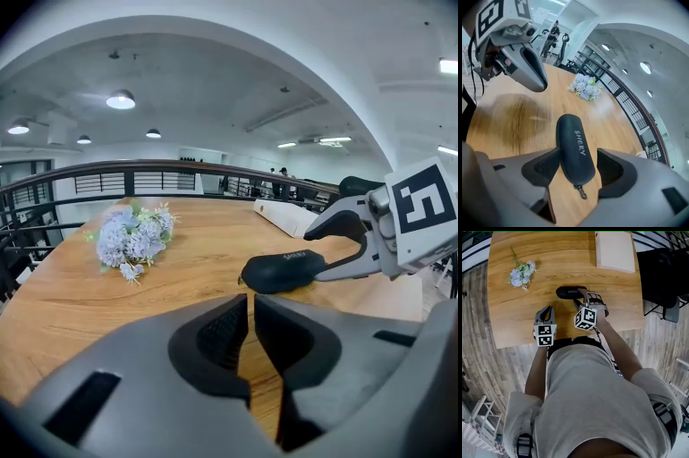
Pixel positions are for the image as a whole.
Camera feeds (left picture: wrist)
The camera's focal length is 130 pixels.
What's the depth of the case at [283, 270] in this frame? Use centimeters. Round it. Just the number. 18
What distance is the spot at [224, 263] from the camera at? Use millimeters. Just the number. 262
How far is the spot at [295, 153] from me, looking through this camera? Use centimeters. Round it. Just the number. 516
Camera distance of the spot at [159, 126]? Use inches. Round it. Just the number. 156
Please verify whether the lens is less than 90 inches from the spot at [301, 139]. no
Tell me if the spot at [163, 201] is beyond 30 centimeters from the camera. yes
